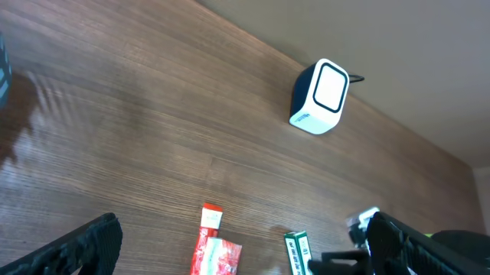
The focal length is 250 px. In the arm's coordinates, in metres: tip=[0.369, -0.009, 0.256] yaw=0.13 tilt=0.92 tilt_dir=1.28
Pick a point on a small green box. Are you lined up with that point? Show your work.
Small green box: pixel (295, 237)
Going straight down, the gripper lands at: (143, 227)
Gap right in the picture ≈ 0.231 m
Gap up in the picture ≈ -0.013 m
Picture right, in the arm's axes = (cos(yaw), sin(yaw)) = (cos(0.13), sin(0.13)) = (0.992, 0.130)
Picture up, in the arm's axes = (-sin(yaw), cos(yaw)) = (-0.130, 0.992)
Move = gap right · picture right + gap up · picture up = 0.231 · (0.992, 0.130) + (-0.013) · (-0.130, 0.992) = (0.231, 0.017) m
New position = tip + move = (0.369, -0.009) + (0.231, 0.017) = (0.600, 0.008) m
Length of the move = √(0.231² + 0.017²) = 0.232 m
Lined up (within 0.02 m)? 0.232 ≥ 0.02, so no
